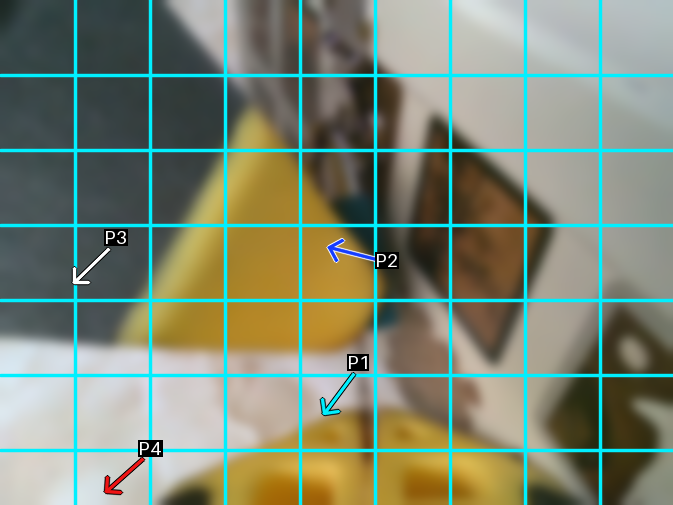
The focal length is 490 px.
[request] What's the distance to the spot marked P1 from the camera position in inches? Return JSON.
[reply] {"estimate_in": 6.8}
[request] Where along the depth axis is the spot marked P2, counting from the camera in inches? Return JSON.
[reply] {"estimate_in": 2.9}
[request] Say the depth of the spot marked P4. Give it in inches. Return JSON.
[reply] {"estimate_in": 6.9}
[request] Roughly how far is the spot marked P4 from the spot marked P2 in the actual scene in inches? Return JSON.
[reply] {"estimate_in": 6.0}
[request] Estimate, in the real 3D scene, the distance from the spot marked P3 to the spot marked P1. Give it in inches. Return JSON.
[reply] {"estimate_in": 5.0}
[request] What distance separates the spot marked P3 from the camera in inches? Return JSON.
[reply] {"estimate_in": 2.3}
